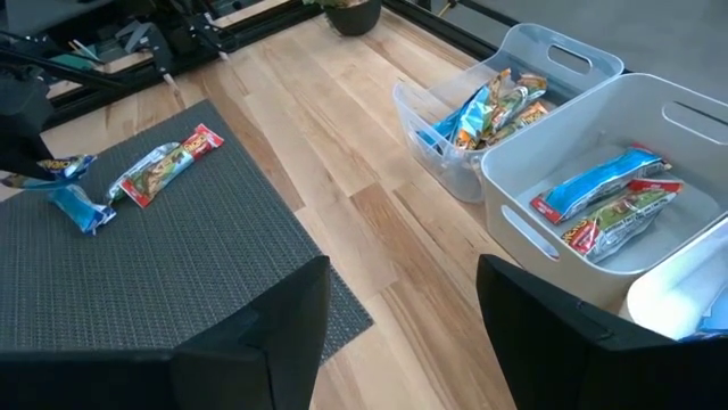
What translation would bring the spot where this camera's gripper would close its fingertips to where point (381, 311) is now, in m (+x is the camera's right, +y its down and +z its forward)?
(-0.001, 0.074, 0.213)

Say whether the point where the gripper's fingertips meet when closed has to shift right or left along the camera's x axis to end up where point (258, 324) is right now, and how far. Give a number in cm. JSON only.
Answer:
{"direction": "left", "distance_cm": 3.0}

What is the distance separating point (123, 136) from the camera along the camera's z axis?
579 millimetres

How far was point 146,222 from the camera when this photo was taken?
0.445 m

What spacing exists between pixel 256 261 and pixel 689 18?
2.632 meters

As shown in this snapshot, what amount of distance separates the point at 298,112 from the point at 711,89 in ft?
6.419

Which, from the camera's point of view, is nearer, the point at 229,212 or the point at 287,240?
the point at 287,240

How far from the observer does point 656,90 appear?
12.85 inches

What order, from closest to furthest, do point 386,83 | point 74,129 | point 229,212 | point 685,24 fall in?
point 229,212 → point 386,83 → point 74,129 → point 685,24

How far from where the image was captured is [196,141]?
1.624 feet

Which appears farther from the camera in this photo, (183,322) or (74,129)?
(74,129)

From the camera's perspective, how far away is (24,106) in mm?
358

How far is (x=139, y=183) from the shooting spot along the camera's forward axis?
0.464 metres

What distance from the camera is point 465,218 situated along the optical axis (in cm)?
36.8

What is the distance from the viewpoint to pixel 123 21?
35.45 inches

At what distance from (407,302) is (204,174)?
32.4 cm

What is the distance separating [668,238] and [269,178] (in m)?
0.414

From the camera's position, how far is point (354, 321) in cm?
32.0

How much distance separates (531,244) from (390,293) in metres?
0.127

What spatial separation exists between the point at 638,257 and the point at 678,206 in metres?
0.069

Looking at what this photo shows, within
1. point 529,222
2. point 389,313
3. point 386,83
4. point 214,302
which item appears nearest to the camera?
point 529,222

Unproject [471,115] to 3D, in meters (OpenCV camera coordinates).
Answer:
(0.107, -0.096, 0.388)

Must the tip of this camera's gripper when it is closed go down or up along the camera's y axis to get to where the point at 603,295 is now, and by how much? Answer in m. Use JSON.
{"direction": "down", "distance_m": 0.042}

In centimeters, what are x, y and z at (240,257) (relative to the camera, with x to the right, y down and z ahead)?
(-13.7, 5.4, 38.6)

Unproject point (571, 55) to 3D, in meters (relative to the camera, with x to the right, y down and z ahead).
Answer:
(0.217, -0.163, 0.392)

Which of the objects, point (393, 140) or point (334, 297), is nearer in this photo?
point (334, 297)

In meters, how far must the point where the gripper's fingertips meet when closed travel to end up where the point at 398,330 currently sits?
0.217
